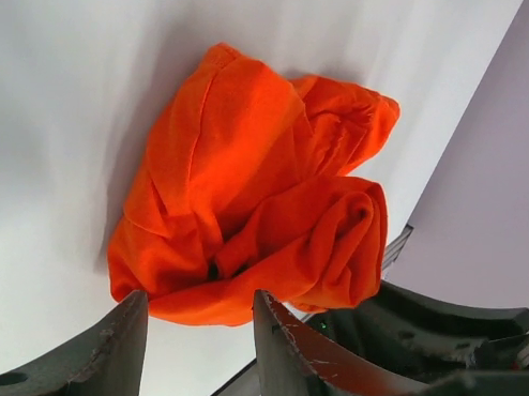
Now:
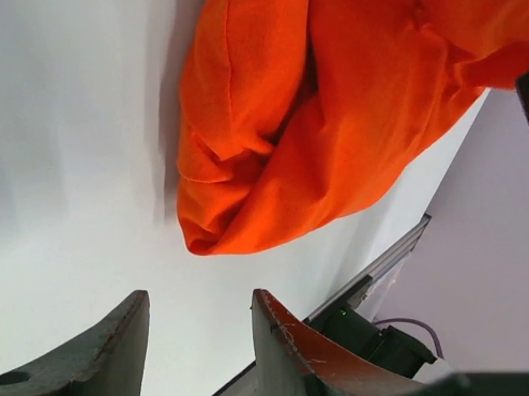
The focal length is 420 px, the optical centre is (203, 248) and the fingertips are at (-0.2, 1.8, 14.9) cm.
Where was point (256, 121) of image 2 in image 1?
[209, 190]
